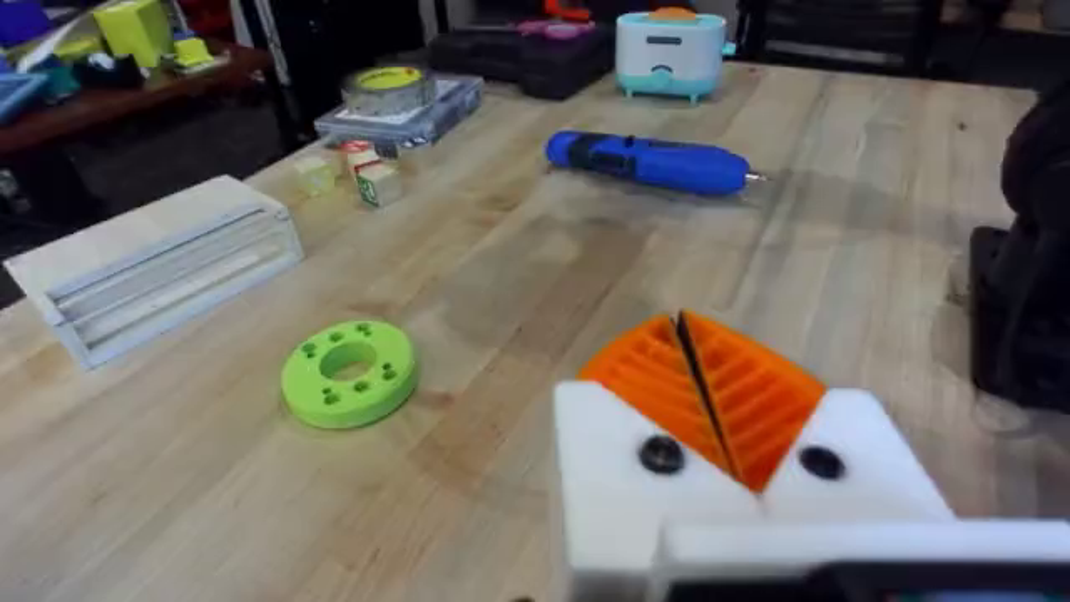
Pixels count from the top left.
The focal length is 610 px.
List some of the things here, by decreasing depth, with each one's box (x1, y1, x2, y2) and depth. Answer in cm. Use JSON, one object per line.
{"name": "yellow box", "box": [176, 37, 214, 69], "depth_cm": 140.4}
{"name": "pink scissors", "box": [460, 20, 595, 40], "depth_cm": 82.3}
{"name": "black tool case", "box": [430, 23, 615, 100], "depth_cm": 78.6}
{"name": "clear plastic case", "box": [314, 74, 483, 156], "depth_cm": 76.2}
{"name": "toy toaster", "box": [615, 8, 726, 104], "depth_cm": 75.1}
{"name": "tape roll", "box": [343, 67, 435, 117], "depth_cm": 70.3}
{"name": "small wooden block", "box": [294, 156, 338, 196], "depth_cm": 62.7}
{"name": "small wooden block", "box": [354, 162, 401, 207], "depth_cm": 59.6}
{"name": "blue electric screwdriver", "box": [545, 130, 764, 194], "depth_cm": 56.9}
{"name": "white wooden box", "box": [5, 176, 303, 370], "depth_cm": 45.2}
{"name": "black plastic device", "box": [970, 82, 1070, 413], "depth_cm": 38.6}
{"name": "green plastic ring", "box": [281, 321, 418, 428], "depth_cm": 38.5}

